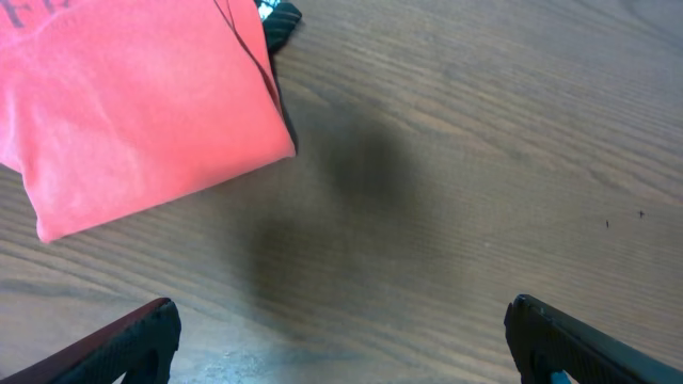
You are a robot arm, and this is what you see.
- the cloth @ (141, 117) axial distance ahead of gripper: 5.6 inches
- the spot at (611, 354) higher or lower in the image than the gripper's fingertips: lower
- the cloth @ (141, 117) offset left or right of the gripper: left: 4.9 inches
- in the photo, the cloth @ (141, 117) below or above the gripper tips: above
